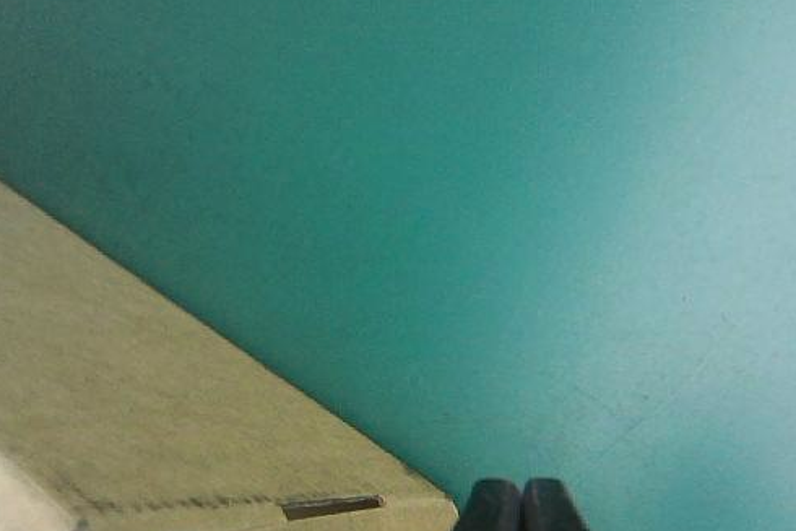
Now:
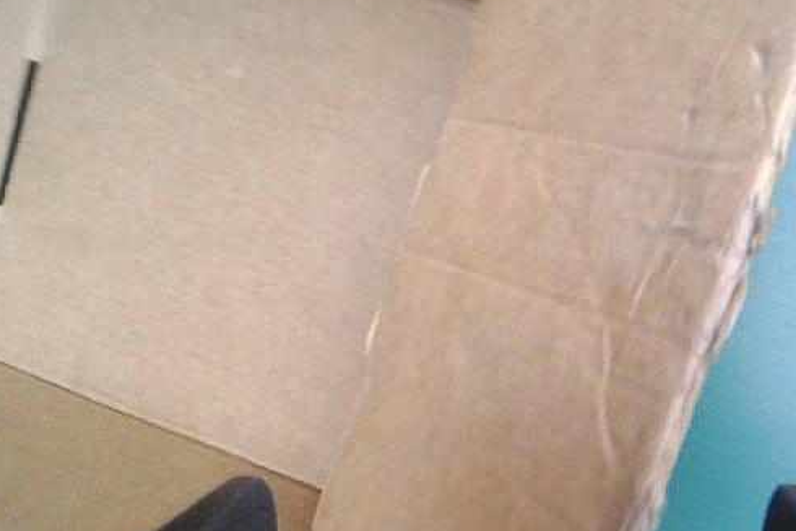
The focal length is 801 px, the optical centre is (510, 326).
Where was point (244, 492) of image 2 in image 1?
on the gripper
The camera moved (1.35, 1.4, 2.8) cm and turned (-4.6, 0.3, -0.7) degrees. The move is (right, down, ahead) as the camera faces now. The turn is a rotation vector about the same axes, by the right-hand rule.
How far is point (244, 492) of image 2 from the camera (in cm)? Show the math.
In image 1: it moves with the camera, so can't triangulate
Depth ~ 10.9 cm
